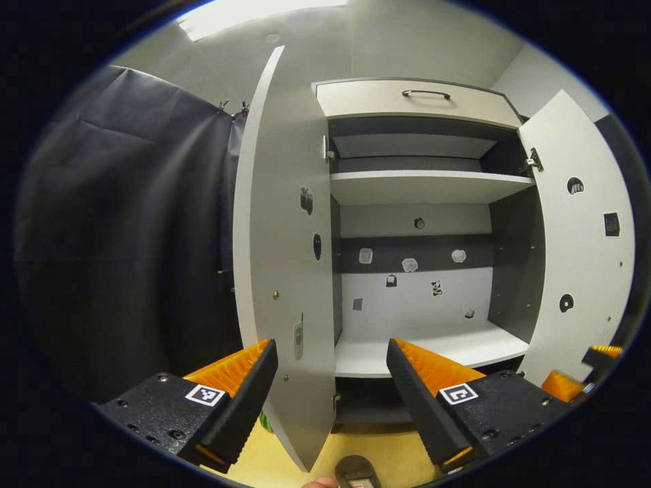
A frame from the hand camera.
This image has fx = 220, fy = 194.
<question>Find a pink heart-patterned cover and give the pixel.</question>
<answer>not in frame</answer>
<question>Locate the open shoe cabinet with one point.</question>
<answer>(420, 186)</answer>
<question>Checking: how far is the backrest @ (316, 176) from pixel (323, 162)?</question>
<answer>backrest not found</answer>
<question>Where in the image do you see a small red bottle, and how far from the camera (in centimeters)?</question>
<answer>not in this picture</answer>
